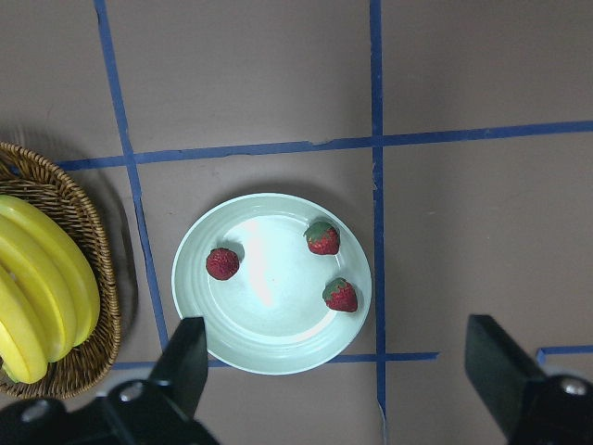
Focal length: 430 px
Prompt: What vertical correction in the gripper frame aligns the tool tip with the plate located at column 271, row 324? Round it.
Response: 13 cm down

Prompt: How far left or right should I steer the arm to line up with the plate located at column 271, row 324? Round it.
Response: 5 cm left

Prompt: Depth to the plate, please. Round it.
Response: 46 cm

